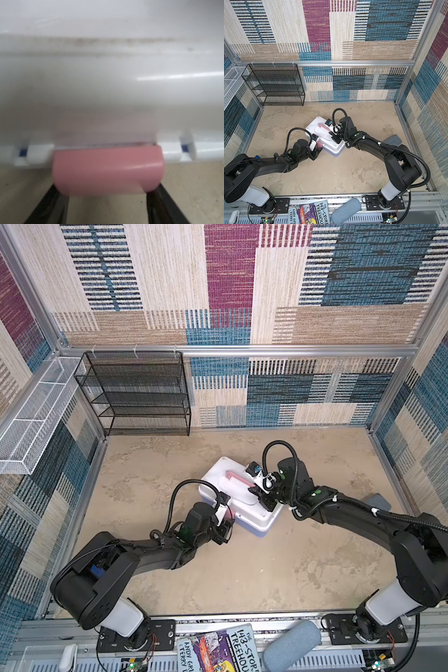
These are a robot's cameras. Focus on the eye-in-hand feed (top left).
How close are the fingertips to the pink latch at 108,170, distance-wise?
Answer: 0.038 metres
